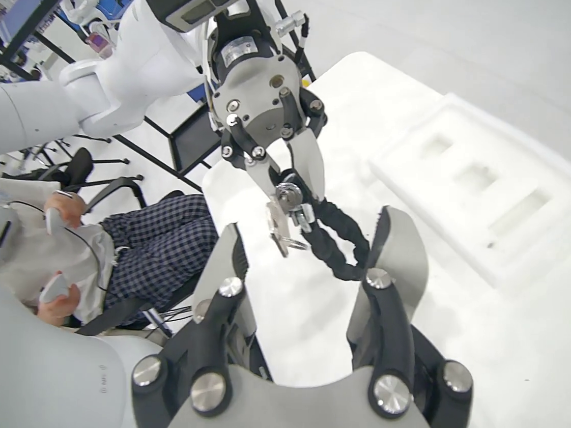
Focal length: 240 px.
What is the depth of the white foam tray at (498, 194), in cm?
40.0
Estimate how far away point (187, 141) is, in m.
1.26
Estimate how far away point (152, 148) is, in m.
2.24
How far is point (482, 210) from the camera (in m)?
0.37
